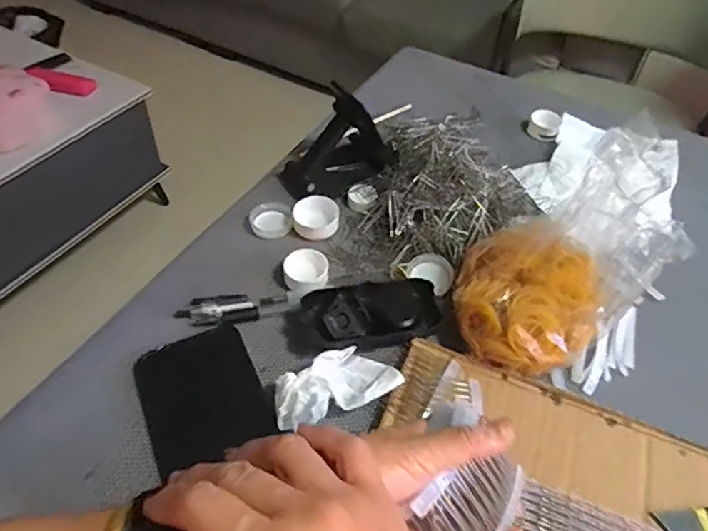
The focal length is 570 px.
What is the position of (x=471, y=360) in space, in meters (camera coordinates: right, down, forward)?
(0.092, 0.074, 0.443)

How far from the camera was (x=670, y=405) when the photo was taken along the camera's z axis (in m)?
0.616

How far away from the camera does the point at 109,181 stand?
50.46 inches

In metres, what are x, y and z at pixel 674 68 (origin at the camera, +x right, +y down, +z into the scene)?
(0.914, -0.561, 1.573)

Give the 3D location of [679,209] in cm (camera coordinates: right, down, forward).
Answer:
(38.2, -6.6, 65.4)

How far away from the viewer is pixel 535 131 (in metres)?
0.675

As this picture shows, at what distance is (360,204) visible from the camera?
566 millimetres

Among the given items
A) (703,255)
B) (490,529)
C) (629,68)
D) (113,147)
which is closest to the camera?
(490,529)

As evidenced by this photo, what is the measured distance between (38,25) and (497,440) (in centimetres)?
200.1

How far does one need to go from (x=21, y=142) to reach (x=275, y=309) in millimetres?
974

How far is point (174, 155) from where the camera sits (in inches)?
74.85

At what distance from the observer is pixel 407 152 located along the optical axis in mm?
571

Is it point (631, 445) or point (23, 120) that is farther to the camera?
point (23, 120)

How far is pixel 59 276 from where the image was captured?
5.057 feet

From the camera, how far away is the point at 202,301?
0.474 m

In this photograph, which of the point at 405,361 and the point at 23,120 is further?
the point at 23,120

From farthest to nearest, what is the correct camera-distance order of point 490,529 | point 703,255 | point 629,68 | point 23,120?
point 629,68 → point 23,120 → point 703,255 → point 490,529

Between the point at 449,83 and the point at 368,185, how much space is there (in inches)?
13.66

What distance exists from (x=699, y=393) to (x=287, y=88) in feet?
6.052

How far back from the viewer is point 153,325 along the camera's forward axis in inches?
18.08

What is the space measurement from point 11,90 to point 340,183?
91.0 centimetres

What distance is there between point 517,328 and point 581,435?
0.088 metres

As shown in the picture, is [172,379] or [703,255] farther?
[703,255]
